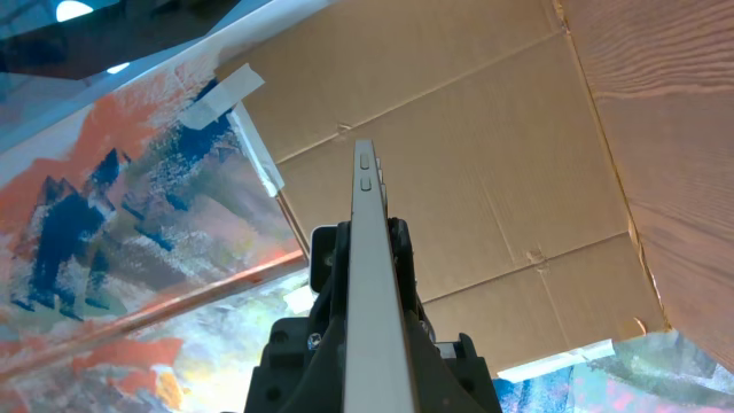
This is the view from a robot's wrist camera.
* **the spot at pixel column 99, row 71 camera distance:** 29.1in
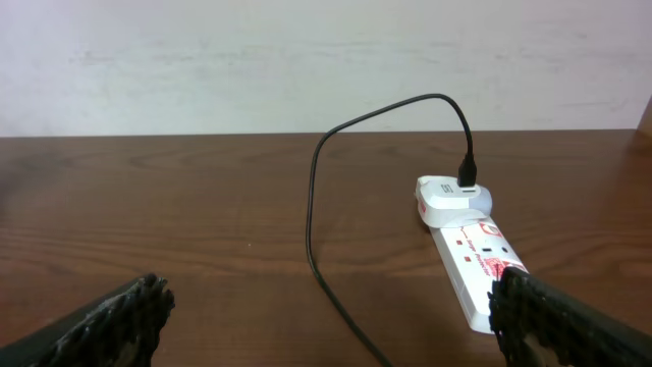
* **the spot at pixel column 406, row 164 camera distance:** 19.4in
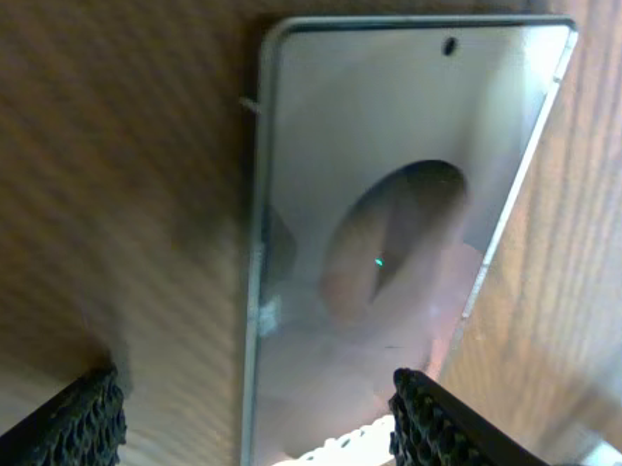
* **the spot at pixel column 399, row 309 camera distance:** 5.0in
